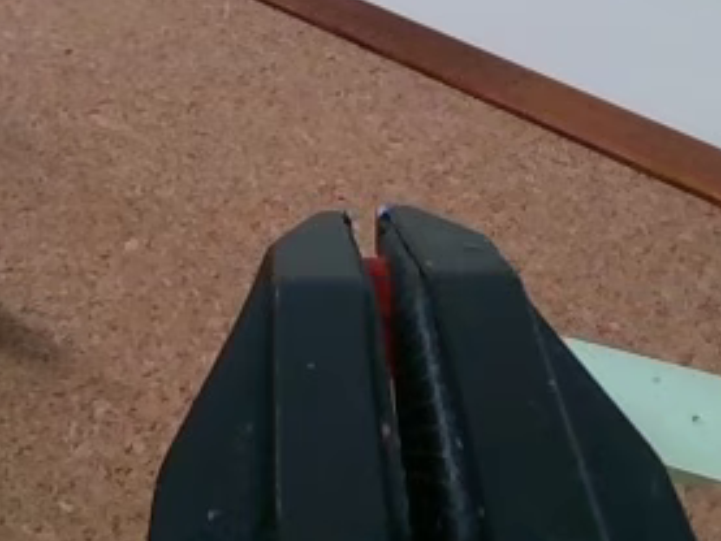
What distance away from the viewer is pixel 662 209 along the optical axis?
24.1 centimetres

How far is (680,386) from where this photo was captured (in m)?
0.20

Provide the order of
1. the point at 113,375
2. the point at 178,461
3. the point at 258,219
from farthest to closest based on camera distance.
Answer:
the point at 258,219
the point at 113,375
the point at 178,461

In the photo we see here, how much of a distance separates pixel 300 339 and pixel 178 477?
0.50 inches

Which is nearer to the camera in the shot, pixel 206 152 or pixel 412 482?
pixel 412 482

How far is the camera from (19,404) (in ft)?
0.63

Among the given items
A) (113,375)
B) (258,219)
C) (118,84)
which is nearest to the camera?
(113,375)

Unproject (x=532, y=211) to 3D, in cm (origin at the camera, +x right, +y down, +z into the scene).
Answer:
(3.9, -1.4, 23.8)

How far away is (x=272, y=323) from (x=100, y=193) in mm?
170

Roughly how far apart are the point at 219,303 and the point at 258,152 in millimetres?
49

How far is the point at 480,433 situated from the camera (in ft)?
0.22

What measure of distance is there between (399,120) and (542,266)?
57 mm

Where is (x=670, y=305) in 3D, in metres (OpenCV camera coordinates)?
(0.064, 0.007, 0.221)

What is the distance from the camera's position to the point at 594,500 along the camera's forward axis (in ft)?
0.21

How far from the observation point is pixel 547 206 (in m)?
0.24

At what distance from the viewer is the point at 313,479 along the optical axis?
63mm

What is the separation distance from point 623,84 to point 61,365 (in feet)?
0.59

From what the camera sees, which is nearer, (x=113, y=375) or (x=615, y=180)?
(x=113, y=375)

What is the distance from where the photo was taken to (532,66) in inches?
11.79

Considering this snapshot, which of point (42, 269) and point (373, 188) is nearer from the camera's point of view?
point (42, 269)

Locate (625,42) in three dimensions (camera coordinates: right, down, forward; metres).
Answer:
(0.080, -0.069, 0.312)

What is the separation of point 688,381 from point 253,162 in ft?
0.35

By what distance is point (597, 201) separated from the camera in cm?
24.2
